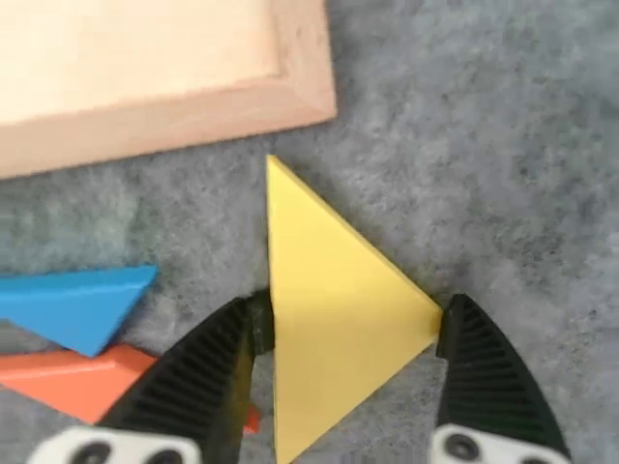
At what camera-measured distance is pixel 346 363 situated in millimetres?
126

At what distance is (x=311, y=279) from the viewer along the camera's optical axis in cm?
11.4

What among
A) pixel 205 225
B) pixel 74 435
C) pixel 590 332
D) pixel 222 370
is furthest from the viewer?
pixel 590 332

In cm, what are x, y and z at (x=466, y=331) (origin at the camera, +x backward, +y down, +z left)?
(-10.7, 2.5, -3.9)

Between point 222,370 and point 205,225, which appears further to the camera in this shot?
point 205,225

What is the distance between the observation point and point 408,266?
123 mm

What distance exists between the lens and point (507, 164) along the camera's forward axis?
0.368 feet

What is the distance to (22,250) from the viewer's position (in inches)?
4.61

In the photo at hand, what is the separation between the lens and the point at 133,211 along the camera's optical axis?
0.378 feet

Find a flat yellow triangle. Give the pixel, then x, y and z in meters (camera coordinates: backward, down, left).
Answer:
(334, 329), at (-0.121, 0.028, -0.008)

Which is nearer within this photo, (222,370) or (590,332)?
(222,370)

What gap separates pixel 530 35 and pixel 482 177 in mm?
34

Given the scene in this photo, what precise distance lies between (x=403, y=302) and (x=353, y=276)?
1.6 centimetres

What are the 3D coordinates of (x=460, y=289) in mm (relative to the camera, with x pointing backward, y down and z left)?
(-128, 18, -45)

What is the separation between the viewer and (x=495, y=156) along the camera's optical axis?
0.11 meters

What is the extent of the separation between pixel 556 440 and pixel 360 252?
0.06 metres

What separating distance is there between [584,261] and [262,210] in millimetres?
94

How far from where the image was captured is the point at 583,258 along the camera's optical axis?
5.00 inches
